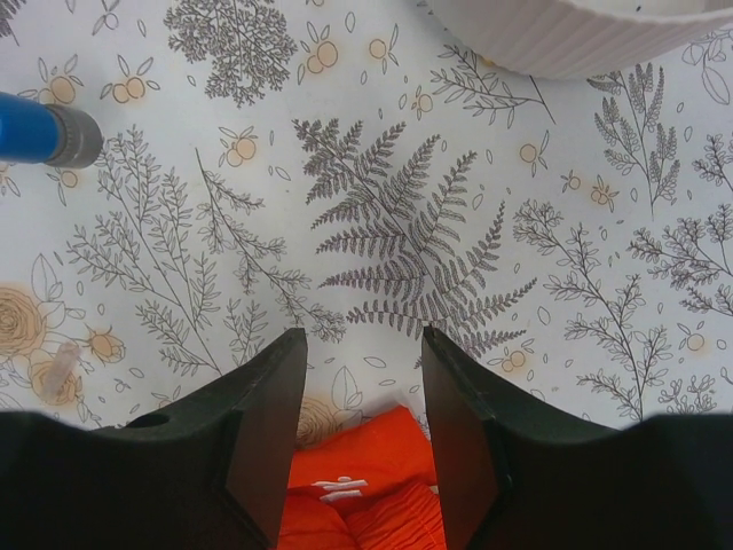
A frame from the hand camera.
camera range to pixel <73, 59>: 21.8 centimeters
small blue cylinder (x, y): <45, 131>
